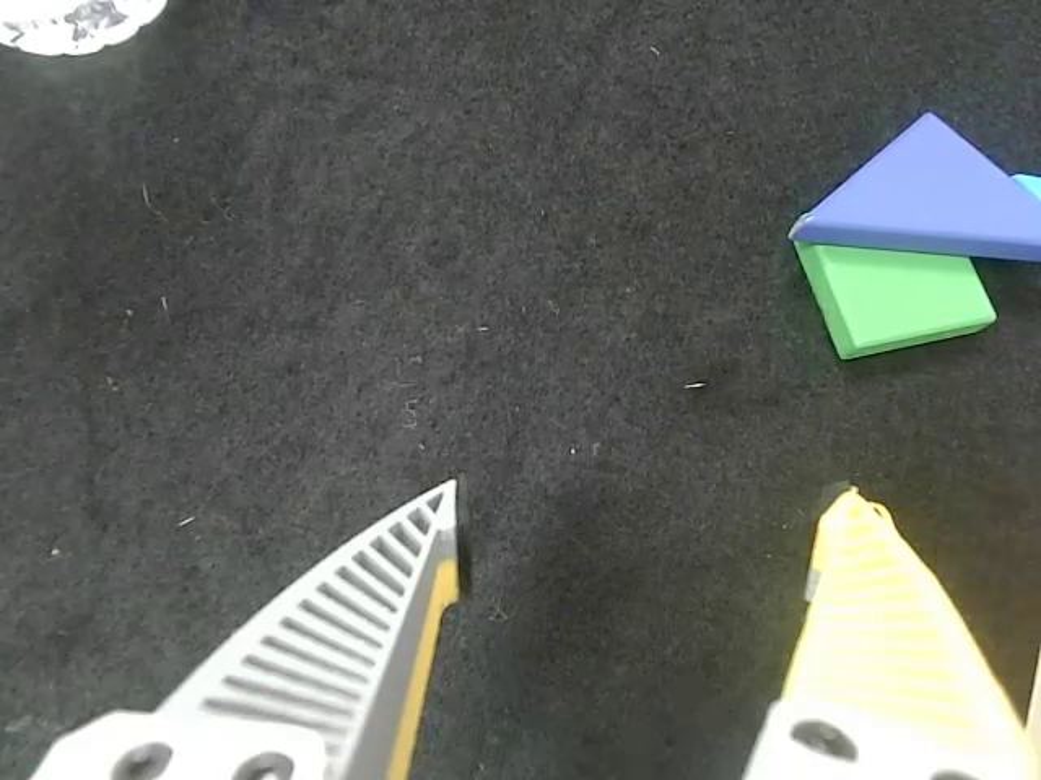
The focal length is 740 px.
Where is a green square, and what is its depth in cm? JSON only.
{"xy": [898, 296], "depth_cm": 16.6}
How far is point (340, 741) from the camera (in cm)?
7.7
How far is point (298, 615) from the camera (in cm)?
9.5
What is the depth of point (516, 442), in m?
0.163
